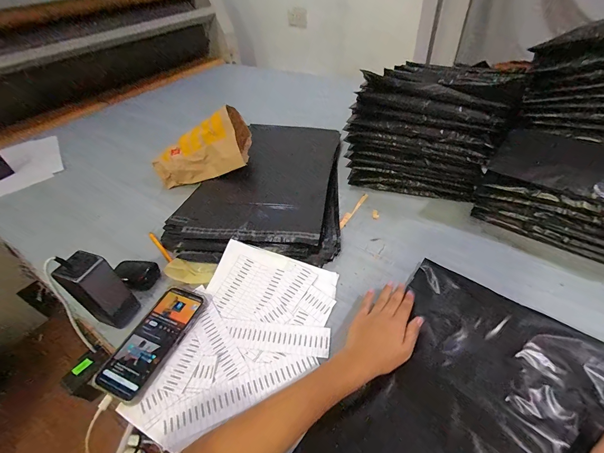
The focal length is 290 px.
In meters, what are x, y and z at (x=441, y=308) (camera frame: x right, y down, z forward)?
(0.210, 0.124, 0.442)

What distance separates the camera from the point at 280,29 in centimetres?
162.4

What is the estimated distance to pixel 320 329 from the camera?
1.479ft

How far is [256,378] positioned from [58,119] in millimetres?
1493

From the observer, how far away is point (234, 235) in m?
0.568

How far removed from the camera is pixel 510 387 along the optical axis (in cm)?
36.0

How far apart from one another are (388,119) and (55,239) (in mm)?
1264

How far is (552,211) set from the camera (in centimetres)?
49.6

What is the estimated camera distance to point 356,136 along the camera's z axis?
0.621 m

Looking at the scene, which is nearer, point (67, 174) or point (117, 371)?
point (117, 371)

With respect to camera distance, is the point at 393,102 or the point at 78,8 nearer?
the point at 393,102

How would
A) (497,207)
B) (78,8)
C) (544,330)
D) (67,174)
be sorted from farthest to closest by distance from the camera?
(78,8) → (67,174) → (497,207) → (544,330)

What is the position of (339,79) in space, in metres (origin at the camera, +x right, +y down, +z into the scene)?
(0.224, -0.886, 1.772)

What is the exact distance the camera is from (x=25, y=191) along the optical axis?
96.6 cm

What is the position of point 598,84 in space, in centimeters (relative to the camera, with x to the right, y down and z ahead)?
(55.3, -26.4, 54.8)

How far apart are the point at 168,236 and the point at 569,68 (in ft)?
2.757

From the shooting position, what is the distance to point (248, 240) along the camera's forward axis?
1.833 ft

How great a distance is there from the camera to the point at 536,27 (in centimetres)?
167.6

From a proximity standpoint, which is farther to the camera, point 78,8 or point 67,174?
point 78,8

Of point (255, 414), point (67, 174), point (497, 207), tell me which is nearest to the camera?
point (255, 414)

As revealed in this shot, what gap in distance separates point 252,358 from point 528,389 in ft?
1.164

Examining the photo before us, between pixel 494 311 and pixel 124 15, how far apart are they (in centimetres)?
227.0

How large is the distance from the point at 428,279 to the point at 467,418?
0.200 m
